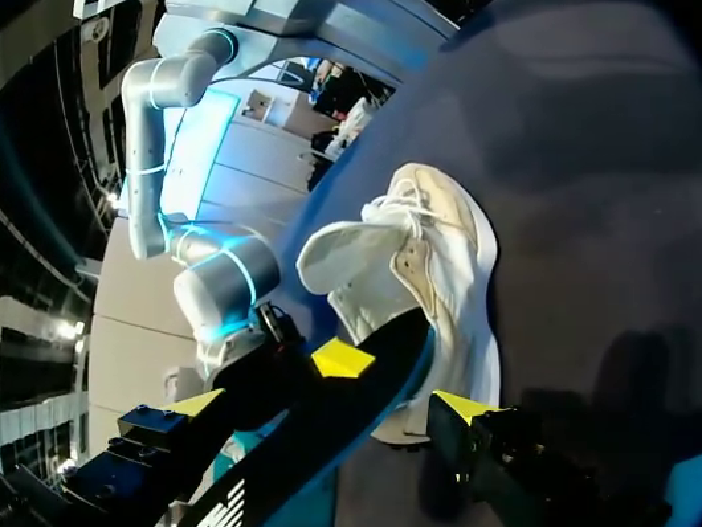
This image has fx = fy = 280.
[request] Tell me the distance from the viewpoint to the spot at (276, 152). I need it in cm. Round it.
[reply] 269 cm
[request] From where the camera stands, is the spot at (465, 110) or the spot at (448, 453) closer?
[reply] The spot at (448, 453)
[request] Depth estimate for the spot at (484, 146), please. I need it in cm. Round it.
[reply] 28 cm
